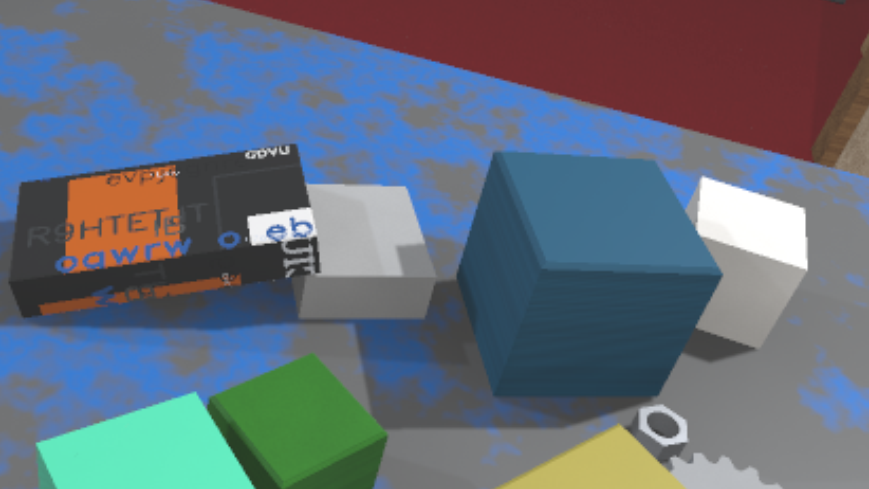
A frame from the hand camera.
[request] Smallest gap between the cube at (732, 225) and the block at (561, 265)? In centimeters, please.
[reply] 1.3
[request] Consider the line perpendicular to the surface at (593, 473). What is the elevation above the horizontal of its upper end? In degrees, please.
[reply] 90
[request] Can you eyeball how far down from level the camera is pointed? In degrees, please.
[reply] 38
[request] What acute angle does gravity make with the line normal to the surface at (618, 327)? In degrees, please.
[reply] 90
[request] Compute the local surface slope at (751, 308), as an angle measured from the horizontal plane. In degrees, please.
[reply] 90
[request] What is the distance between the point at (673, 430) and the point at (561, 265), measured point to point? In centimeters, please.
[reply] 6.2
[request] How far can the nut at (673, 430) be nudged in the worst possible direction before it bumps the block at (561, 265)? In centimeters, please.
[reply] 0.8
